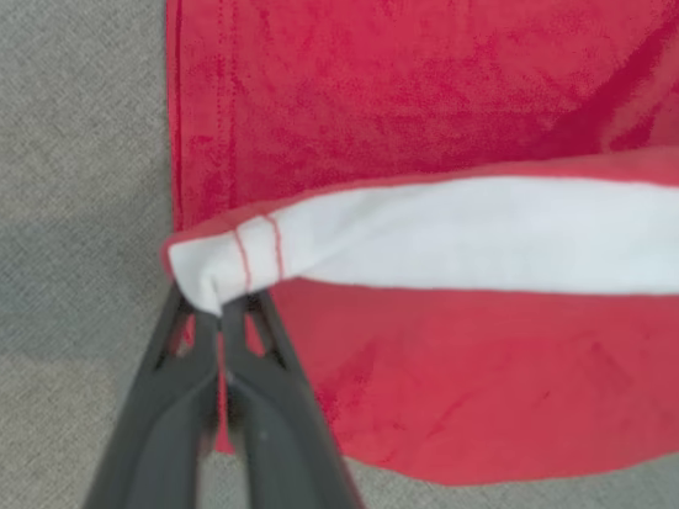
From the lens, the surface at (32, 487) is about 0.216 m away.
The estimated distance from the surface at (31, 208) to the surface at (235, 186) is 0.073 m.
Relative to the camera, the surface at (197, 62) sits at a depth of 0.196 m.
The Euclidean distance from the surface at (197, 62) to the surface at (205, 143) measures 0.028 m.
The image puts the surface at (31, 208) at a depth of 0.201 m.
